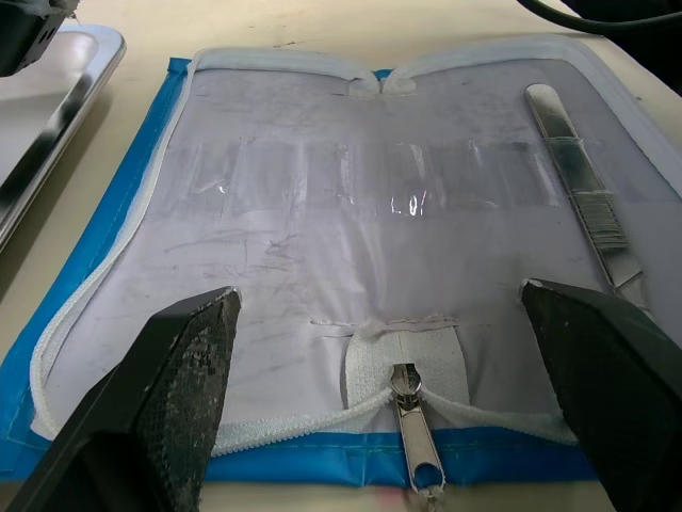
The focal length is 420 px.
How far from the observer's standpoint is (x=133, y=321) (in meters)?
0.108

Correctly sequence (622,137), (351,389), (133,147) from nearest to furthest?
(351,389), (622,137), (133,147)

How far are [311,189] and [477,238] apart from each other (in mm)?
54

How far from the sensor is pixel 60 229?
14.2 centimetres

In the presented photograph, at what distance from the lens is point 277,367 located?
9.8 cm

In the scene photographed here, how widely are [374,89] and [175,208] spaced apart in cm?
9.3

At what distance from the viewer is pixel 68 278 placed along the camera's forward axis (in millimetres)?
119

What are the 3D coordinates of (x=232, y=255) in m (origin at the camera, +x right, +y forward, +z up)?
(-0.031, 0.121, 0.000)

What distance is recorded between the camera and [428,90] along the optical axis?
6.54 inches

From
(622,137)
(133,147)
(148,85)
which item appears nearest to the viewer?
(622,137)

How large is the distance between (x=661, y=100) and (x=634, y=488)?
151mm

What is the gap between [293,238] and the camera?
0.123 metres

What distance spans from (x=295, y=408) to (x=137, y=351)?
0.038 metres

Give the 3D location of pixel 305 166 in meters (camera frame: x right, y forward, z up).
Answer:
(-0.012, 0.143, 0.030)

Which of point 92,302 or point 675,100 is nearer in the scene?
point 92,302

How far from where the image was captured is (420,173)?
135 millimetres

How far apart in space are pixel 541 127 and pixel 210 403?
0.135 meters

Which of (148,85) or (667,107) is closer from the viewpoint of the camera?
(667,107)

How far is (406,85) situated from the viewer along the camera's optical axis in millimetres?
170

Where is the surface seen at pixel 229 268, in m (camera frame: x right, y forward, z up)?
(-0.031, 0.118, -0.003)

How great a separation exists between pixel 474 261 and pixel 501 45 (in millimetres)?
118

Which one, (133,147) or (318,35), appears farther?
(318,35)

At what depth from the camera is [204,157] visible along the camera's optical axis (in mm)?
151
